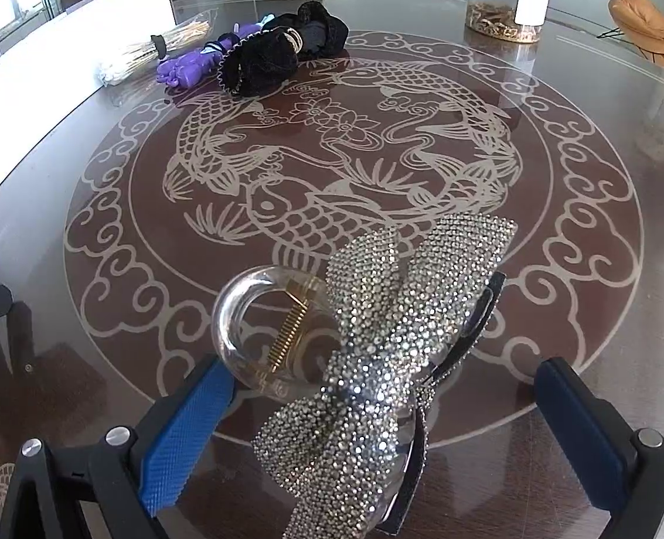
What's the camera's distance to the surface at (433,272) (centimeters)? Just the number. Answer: 8.9
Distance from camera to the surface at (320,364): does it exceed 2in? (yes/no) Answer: yes
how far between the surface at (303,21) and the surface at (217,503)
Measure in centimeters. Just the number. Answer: 28.9
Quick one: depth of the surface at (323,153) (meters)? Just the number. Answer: 0.180
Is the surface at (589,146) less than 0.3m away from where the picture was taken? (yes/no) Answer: yes
